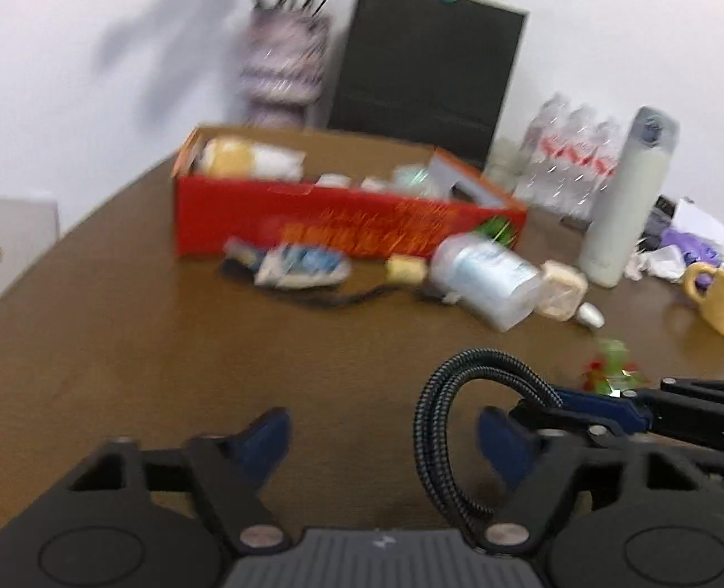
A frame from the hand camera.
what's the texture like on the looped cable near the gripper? it has a braided, woven-looking texture in dark and grey tones.
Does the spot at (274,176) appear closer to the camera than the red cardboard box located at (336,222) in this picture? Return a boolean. False
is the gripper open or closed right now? it's open
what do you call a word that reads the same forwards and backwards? a palindrome
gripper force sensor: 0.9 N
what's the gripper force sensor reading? 0.9 N
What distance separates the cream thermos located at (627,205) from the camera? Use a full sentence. The depth at the cream thermos located at (627,205) is 0.418 m.
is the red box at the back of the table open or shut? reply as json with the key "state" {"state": "open"}
